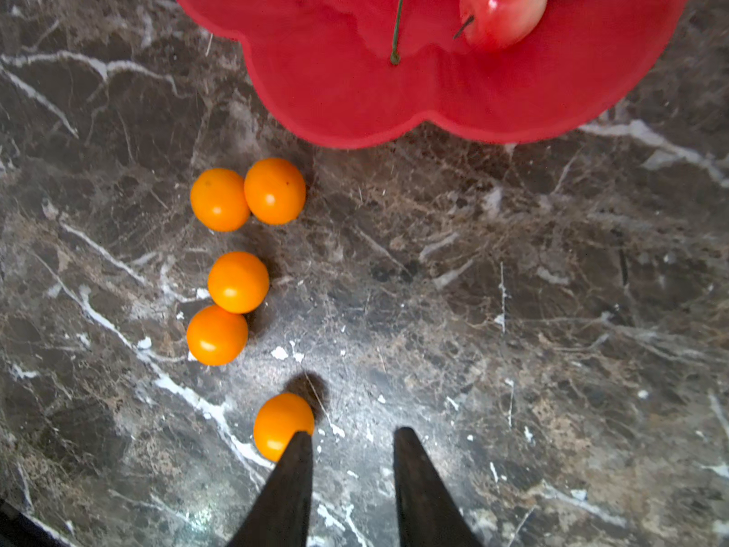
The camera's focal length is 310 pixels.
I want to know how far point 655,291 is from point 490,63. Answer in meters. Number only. 0.131
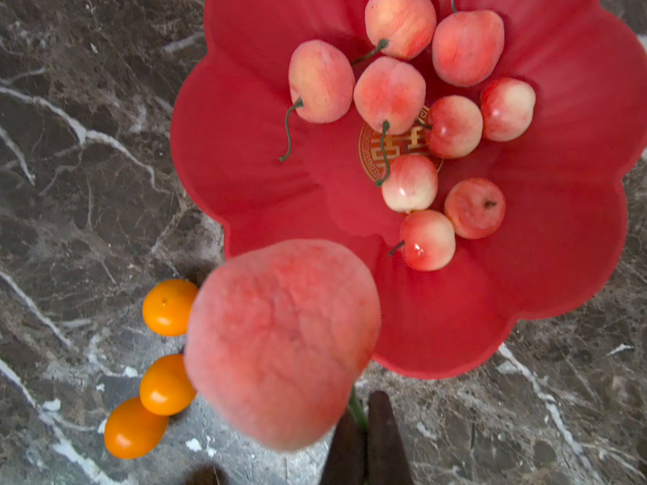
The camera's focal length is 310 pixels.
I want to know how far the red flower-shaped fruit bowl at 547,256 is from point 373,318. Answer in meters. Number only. 0.148
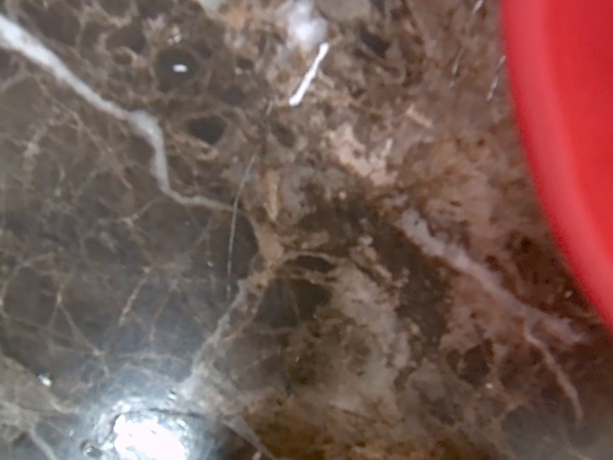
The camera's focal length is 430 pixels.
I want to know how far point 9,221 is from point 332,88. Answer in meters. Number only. 0.071
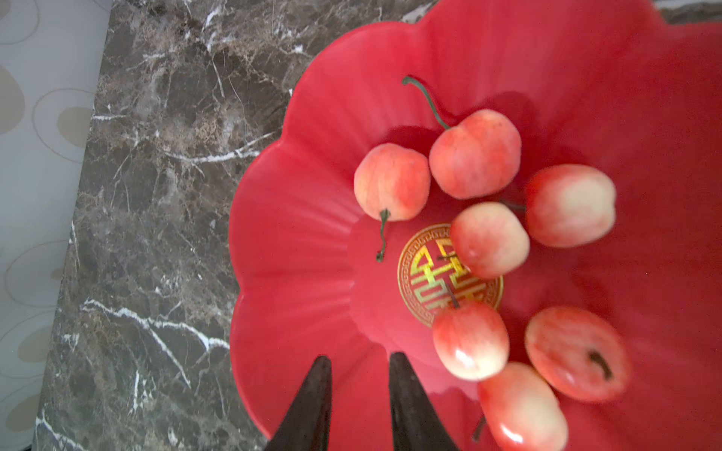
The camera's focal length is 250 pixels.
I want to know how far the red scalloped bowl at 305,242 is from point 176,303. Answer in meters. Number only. 0.185
